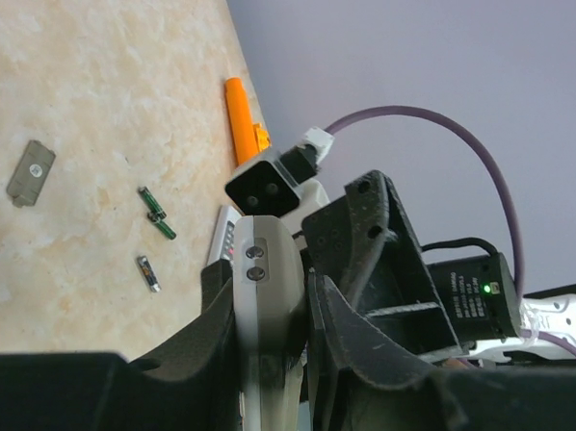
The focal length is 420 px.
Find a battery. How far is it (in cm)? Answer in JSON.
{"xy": [143, 262], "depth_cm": 44.7}
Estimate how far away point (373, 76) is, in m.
0.737
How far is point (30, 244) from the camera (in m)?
0.343
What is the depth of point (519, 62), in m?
0.652
